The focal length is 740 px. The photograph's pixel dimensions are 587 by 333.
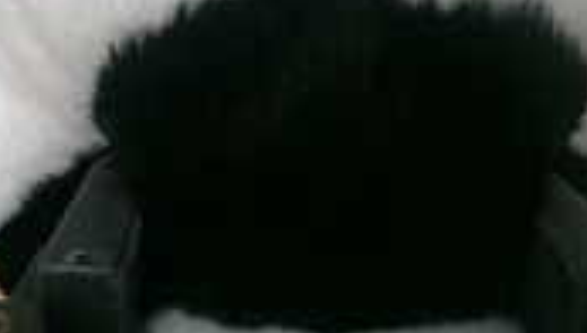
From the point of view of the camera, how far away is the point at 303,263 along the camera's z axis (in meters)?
0.077

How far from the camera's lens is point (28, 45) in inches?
3.03

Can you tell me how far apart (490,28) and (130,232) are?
4.1 cm

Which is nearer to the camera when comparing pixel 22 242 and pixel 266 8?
pixel 266 8

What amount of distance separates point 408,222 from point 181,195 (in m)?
0.024

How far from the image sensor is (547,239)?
76 mm

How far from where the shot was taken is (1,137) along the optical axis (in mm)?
85

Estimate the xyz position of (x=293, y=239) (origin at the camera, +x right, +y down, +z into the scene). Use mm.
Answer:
(0, 8, 77)

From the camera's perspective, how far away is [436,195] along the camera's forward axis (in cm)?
7.8

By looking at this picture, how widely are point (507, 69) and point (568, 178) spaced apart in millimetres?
24

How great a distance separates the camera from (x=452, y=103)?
7.5 cm

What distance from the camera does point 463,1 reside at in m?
0.072

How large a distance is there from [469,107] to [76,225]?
41 mm

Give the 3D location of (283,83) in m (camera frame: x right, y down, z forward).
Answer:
(-0.001, -0.008, 0.072)

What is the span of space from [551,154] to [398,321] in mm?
26

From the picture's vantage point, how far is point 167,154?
0.076m

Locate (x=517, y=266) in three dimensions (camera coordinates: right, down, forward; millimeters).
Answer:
(24, 11, 82)

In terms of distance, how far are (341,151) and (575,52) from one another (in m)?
0.028

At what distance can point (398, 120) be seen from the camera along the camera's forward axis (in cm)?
7.4
